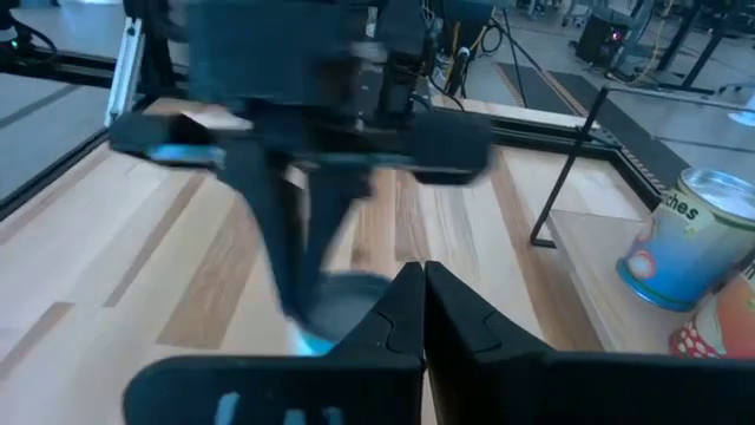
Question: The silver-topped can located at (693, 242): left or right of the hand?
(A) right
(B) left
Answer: A

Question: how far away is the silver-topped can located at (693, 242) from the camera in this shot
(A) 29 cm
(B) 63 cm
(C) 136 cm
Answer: A

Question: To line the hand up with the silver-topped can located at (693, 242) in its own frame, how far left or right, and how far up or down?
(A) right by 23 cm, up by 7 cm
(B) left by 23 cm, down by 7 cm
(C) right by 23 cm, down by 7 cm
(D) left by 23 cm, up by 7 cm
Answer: C

